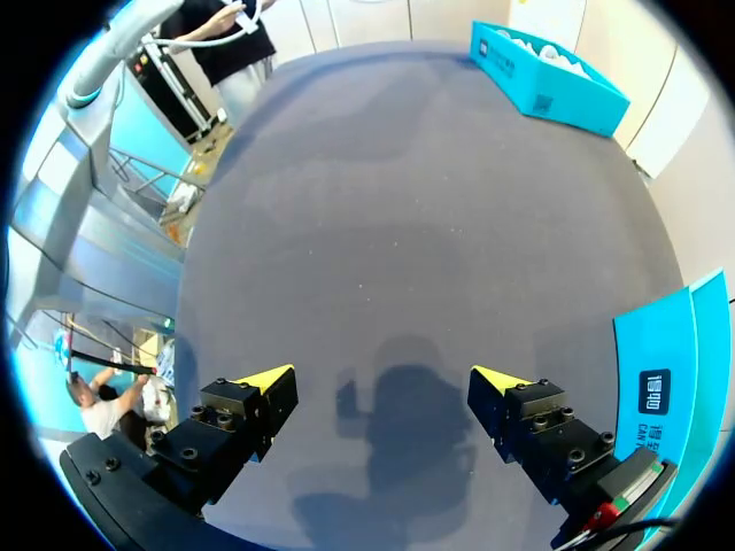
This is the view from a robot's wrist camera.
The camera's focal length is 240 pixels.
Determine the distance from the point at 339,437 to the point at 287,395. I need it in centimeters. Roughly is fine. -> 16cm
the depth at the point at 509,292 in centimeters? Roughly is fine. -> 24cm
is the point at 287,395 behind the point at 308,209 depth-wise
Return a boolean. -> False
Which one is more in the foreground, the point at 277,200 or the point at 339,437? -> The point at 339,437
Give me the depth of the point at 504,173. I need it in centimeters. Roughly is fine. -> 29cm
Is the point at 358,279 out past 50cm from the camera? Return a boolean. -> False
